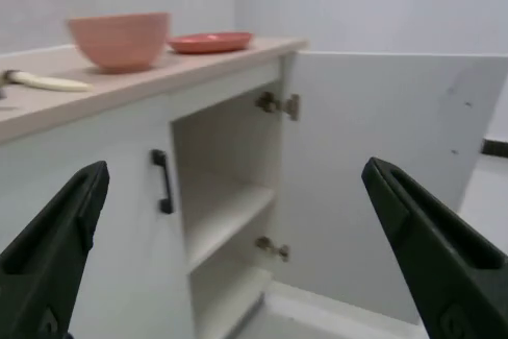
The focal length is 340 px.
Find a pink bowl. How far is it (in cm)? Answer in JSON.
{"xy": [119, 41], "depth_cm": 45.7}
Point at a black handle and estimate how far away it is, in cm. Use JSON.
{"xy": [158, 155], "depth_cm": 50.1}
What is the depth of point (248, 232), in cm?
100.4
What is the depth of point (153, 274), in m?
0.575
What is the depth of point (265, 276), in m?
1.035
